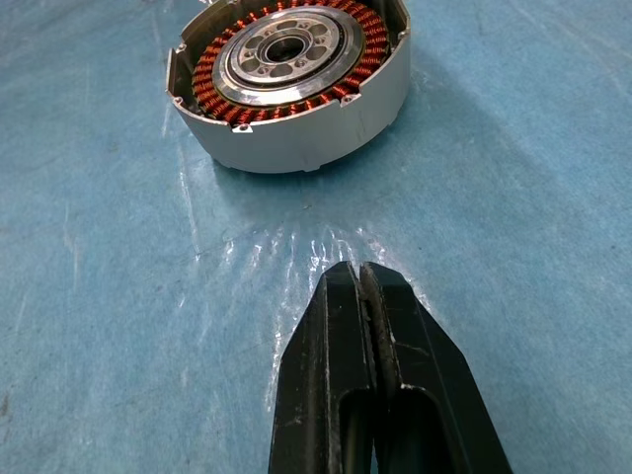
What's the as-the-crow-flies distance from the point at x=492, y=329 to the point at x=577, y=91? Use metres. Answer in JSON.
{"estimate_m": 0.096}
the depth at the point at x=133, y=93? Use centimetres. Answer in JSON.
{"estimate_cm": 19.6}
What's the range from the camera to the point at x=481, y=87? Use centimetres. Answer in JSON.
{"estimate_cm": 15.2}
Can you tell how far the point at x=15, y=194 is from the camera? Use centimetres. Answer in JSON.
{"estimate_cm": 17.9}
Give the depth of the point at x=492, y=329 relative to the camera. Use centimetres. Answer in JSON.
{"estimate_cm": 10.6}
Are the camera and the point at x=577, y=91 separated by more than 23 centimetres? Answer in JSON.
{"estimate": false}
